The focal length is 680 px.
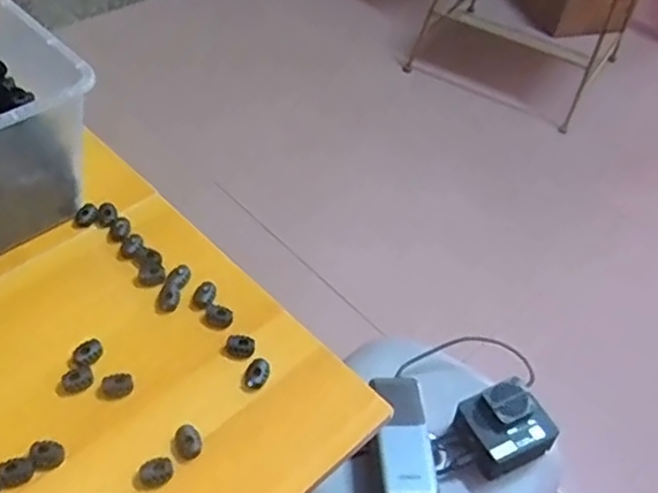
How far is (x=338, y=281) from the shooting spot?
2.276 m

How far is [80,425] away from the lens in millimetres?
473

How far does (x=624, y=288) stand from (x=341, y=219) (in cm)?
83.0

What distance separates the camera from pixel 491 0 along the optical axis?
181.9 cm

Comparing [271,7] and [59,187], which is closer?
[59,187]

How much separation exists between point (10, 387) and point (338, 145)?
1557 mm

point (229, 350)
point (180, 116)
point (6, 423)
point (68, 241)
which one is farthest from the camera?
point (180, 116)

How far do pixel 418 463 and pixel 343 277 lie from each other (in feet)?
5.364

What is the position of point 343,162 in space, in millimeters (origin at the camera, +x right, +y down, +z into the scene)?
(43, -245, 2003)

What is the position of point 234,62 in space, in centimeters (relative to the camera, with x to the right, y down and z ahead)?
(-26.2, -50.9, 188.1)

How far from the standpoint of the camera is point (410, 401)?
710mm

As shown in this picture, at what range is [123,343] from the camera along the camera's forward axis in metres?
0.515

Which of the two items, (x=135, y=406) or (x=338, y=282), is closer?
(x=135, y=406)

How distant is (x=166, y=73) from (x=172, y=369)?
154.9cm

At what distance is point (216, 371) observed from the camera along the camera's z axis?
51.2 cm

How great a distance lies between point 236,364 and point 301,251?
1718 millimetres

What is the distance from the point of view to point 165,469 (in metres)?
0.454

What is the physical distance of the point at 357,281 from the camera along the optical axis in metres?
2.275

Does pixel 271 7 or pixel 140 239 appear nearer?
pixel 140 239

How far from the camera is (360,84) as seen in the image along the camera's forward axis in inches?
69.82

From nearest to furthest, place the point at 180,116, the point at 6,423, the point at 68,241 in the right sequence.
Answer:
the point at 6,423, the point at 68,241, the point at 180,116

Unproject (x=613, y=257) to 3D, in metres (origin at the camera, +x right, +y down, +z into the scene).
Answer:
(0.700, 0.027, 1.715)

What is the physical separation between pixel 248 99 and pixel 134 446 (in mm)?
1599
